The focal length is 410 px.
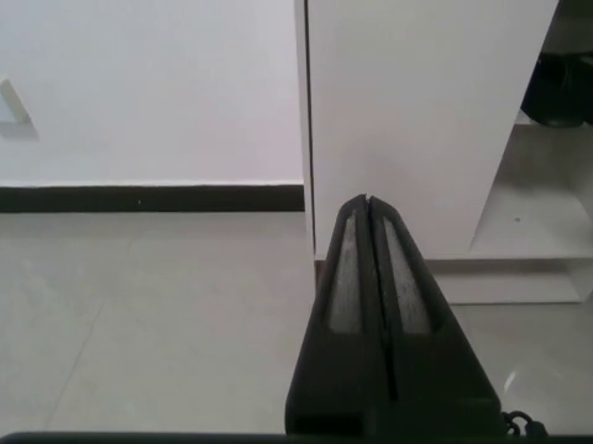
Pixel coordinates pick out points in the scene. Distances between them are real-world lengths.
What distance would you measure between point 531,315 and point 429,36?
20.02 inches

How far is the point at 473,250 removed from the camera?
1.888 ft

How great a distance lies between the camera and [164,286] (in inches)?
28.45

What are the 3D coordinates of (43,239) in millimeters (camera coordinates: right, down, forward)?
(-483, 35, 815)

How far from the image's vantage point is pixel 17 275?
0.76m

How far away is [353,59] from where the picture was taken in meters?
0.39

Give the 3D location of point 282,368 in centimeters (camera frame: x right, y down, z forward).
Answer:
(-2.2, 21.9, 60.5)

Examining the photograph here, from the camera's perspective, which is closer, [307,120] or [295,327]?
[307,120]

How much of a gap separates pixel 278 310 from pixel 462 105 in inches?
16.92

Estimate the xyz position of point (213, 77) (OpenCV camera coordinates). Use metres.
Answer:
(-0.135, -0.236, 0.672)

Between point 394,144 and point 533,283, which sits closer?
point 394,144

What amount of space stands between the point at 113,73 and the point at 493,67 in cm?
57.7

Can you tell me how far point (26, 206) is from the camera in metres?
0.85

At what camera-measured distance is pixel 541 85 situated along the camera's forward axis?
49.0cm

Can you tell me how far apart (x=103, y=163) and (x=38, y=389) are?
1.299 ft

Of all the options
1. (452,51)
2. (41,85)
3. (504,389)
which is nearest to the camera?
(452,51)

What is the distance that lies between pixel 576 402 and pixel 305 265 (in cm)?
46.9

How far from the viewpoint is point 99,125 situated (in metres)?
0.74

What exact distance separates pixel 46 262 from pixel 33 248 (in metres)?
0.05

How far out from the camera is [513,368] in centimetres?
58.1

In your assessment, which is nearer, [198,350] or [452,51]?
[452,51]

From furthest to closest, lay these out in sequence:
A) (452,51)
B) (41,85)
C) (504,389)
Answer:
1. (41,85)
2. (504,389)
3. (452,51)

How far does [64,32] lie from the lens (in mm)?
643
